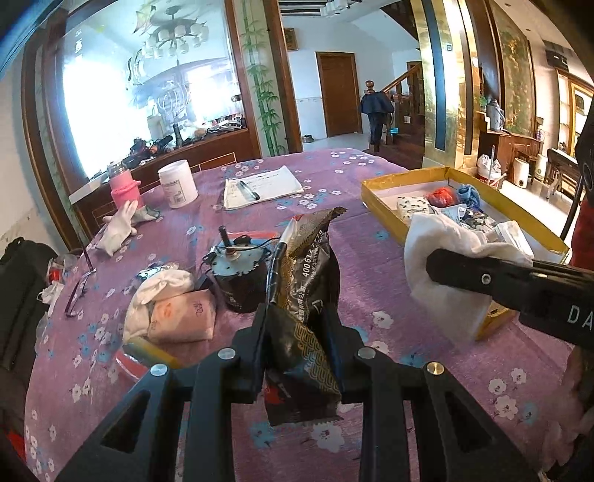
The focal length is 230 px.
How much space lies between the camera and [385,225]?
0.327 metres

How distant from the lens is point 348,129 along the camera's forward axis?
4572mm

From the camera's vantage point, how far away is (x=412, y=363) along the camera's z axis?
0.160m

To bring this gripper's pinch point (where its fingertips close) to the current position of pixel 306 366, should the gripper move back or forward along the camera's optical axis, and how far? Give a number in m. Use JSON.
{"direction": "back", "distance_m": 0.052}

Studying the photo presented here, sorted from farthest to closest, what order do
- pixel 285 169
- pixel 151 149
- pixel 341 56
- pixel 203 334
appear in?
1. pixel 341 56
2. pixel 151 149
3. pixel 285 169
4. pixel 203 334

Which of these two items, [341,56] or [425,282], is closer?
[425,282]

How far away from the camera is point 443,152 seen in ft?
5.530

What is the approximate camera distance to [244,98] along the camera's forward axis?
3.323ft

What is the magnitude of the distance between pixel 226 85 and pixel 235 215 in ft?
3.678

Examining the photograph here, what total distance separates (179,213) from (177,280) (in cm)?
34.0

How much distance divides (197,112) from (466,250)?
1424 mm

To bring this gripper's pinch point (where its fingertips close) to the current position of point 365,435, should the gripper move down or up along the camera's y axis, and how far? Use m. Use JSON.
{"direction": "down", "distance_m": 0.020}

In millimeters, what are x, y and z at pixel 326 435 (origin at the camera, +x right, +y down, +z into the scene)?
(22, 137, 126)

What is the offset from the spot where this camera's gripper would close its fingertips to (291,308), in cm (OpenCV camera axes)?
(-0.2, -0.7, -2.3)

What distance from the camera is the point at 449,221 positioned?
0.101m

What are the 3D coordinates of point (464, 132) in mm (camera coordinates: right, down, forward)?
(1535, -1071, 1445)

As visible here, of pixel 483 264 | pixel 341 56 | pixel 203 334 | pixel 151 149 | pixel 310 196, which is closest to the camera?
pixel 483 264

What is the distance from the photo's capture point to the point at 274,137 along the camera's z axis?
131.4cm

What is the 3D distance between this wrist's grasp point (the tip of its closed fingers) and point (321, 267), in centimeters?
2.9

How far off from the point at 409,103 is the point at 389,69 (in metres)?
2.269

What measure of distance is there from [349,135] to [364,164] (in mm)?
4703

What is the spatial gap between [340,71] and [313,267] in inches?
213.65

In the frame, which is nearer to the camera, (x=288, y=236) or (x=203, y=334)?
(x=288, y=236)

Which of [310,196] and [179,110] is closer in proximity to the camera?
[310,196]

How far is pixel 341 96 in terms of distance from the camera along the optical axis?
412.4 cm

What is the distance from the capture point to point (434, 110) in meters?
1.557

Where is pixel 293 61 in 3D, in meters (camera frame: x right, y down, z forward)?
(-0.066, -3.774, 3.393)
